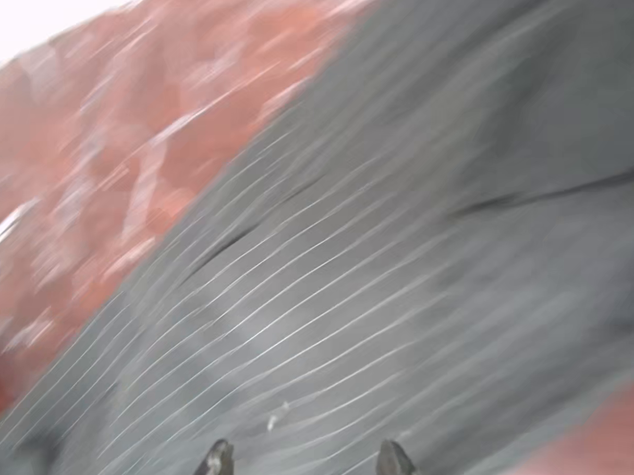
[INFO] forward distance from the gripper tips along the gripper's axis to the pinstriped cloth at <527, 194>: 12.9 centimetres
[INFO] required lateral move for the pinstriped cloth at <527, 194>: Right
